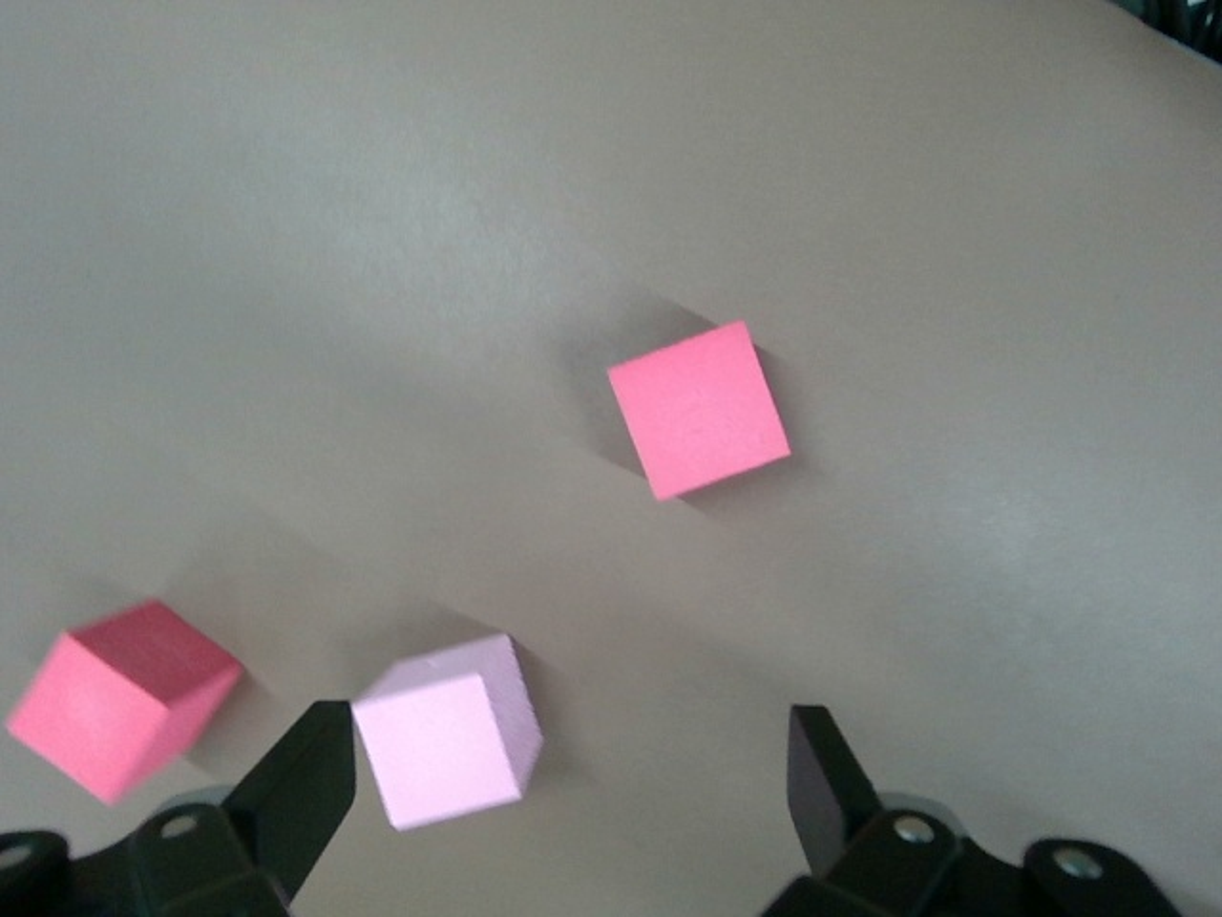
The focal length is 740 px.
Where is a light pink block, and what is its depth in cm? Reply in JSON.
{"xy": [455, 734], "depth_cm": 33.0}
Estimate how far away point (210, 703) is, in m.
0.394
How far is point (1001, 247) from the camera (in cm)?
34.7
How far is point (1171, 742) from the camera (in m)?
0.362
